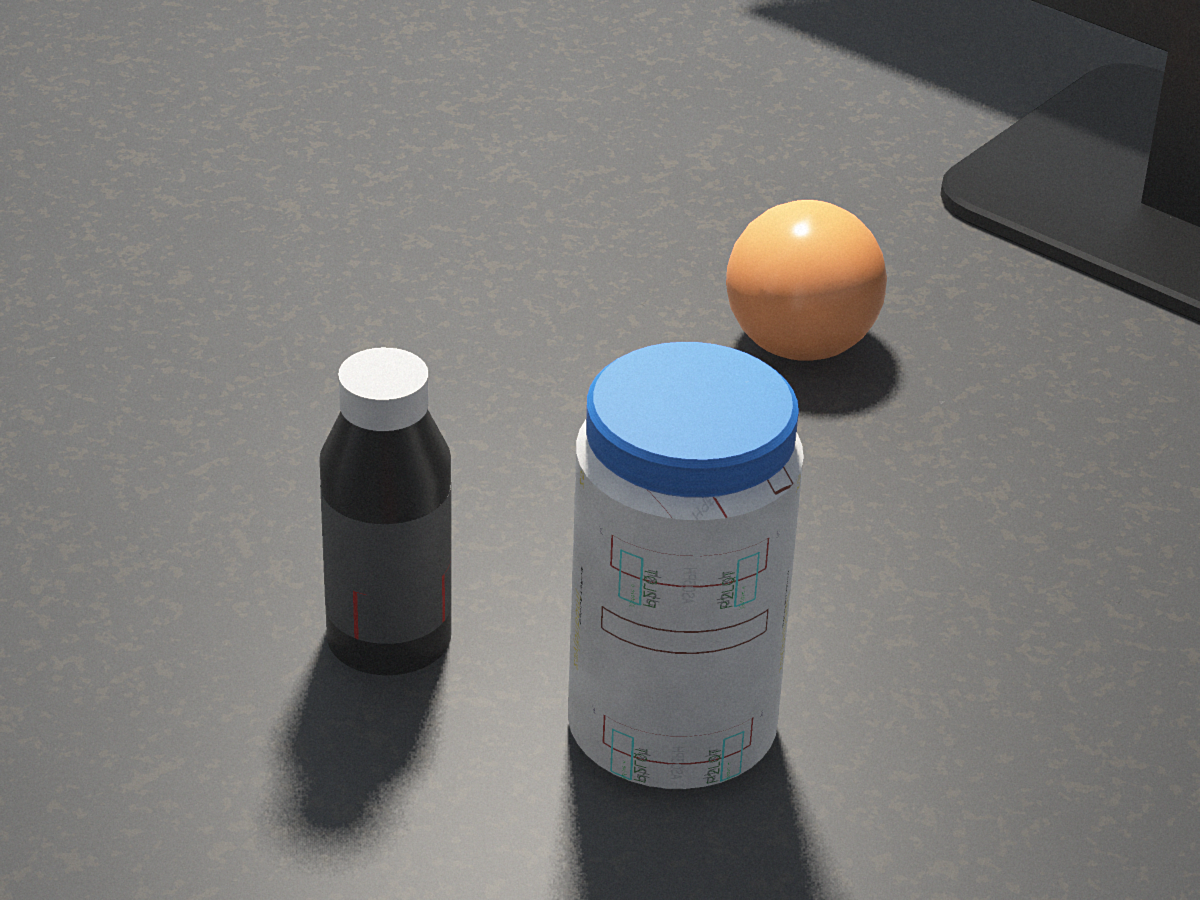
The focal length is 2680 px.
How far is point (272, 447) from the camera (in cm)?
105.5
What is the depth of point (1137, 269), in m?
1.159
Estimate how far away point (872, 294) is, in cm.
108.3
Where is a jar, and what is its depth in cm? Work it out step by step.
Pixel: (682, 563)
Edge pixels: (678, 788), (693, 342)
Size in the image = sqrt((693 - 678)^2 + (788 - 342)^2) = 446 px
True size ≈ 15.2 cm
Distance from the camera = focal length * true size / size in the image = 2680 * 15.2 / 446 = 91.3 cm
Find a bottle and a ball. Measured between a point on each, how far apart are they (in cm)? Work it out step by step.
Bottle: pixel (386, 518), depth ≈ 90.8 cm
Ball: pixel (806, 280), depth ≈ 106.9 cm
Gap in the image plane ≈ 17.9 cm
Depth gap = 106.9 - 90.8 = 16.1 cm
Total distance = sqrt(gap in the image plane^2 + depth gap^2) = sqrt(17.9^2 + 16.1^2) = 24.1 cm
